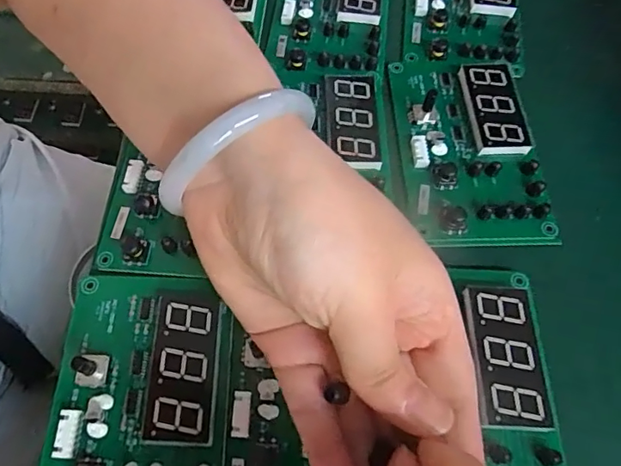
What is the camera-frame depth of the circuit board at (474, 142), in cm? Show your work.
Edges: (473, 63), (473, 246)
Physical span across the line of sight: about 10.5 cm
Span in the image = 246 - 63 = 183 px
Focal length: about 500 px
Distance from the camera = focal length * physical span / span in the image = 500 * 10.5 / 183 = 28.7 cm
